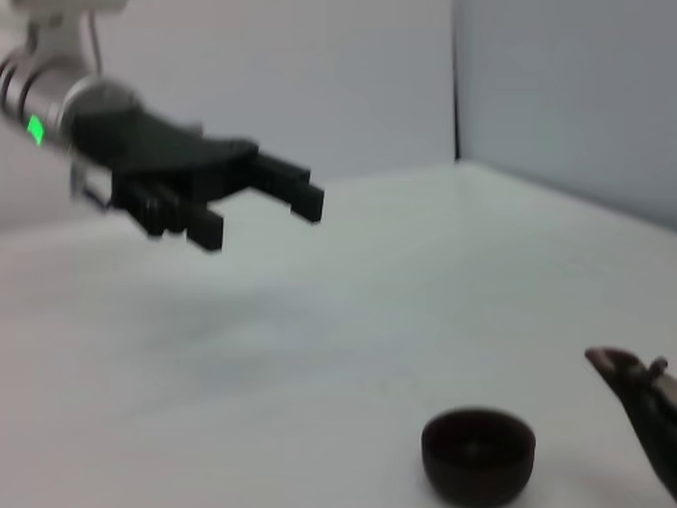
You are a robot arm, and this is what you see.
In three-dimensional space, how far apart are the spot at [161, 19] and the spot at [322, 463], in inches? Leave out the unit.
22.4
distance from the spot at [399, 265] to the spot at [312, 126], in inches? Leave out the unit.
12.3
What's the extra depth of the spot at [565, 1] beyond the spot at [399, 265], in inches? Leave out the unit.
4.6
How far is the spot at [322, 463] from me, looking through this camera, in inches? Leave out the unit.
15.4
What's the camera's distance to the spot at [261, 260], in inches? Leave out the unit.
26.8
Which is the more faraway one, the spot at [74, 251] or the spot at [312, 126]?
spot at [312, 126]
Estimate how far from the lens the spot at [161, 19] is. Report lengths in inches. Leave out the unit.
32.2
